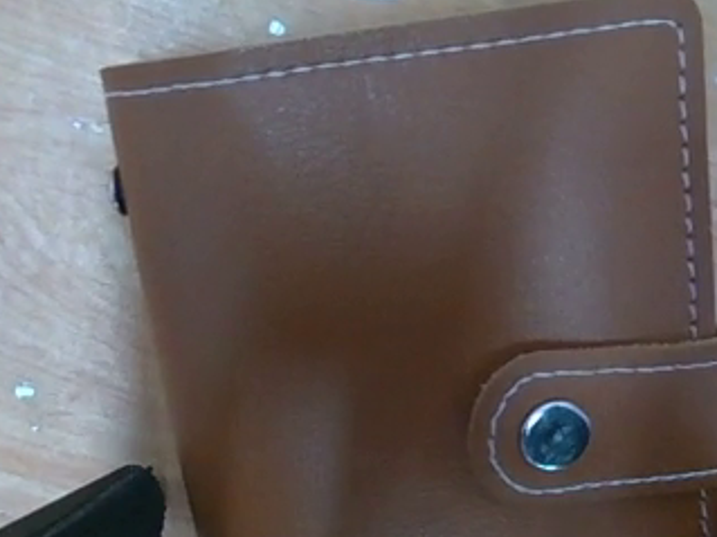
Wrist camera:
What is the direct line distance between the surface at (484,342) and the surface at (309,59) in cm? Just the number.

4.1

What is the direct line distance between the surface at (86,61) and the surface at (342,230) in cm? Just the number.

4.5

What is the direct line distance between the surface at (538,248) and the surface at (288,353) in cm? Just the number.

3.5

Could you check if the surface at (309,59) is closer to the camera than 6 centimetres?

No.

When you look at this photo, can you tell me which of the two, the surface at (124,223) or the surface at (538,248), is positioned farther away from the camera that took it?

surface at (124,223)

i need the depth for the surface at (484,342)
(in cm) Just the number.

12.4

